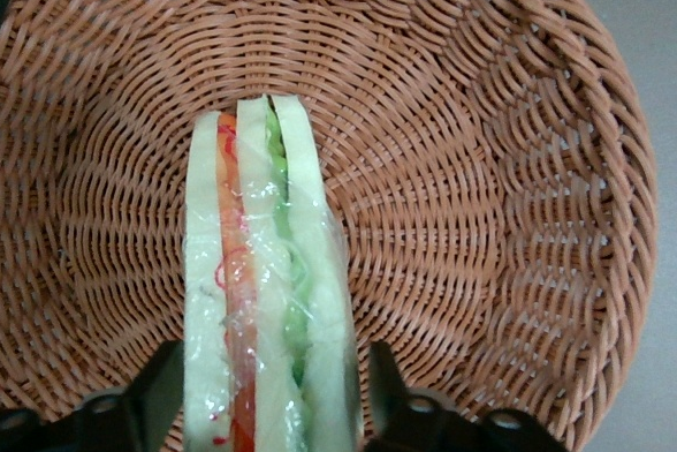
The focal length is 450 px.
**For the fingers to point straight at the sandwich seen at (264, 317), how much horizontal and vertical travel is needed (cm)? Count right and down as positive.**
-0.2, -3.0

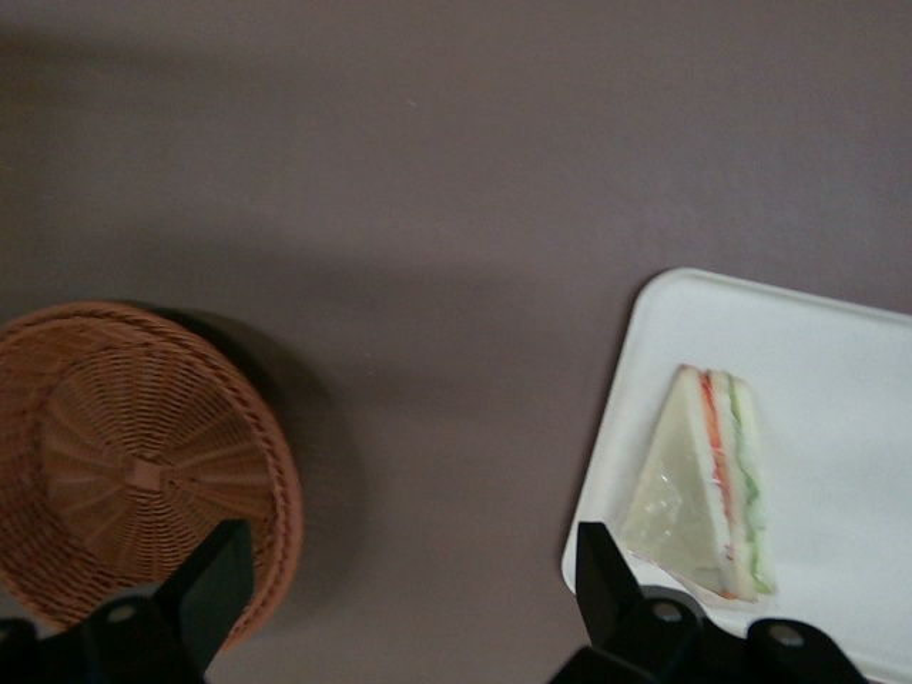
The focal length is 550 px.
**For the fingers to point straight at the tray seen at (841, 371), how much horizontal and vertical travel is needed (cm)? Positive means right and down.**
27.8, -0.1

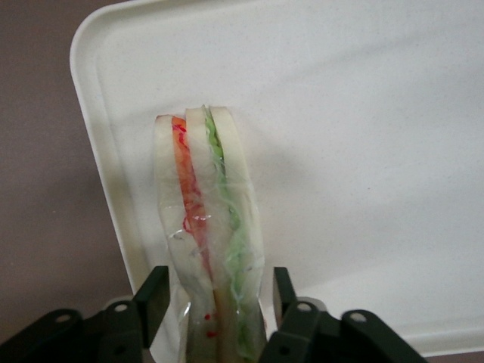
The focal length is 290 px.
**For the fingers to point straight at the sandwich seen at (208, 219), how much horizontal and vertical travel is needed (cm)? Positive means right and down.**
-0.6, -3.7

